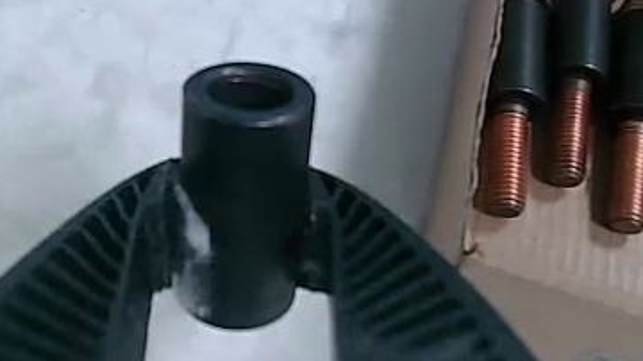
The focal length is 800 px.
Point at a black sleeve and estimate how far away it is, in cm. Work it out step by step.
Location: (247, 127)
Opposite edges: (247, 63), (247, 329)
Apparent span = 329 - 63 = 266 px
Physical span ≈ 4.2 cm
Depth = focal length · physical span / apparent span = 800 · 4.2 / 266 = 12.6 cm
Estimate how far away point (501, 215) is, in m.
0.21
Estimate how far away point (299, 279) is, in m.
0.13
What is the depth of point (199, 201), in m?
0.12
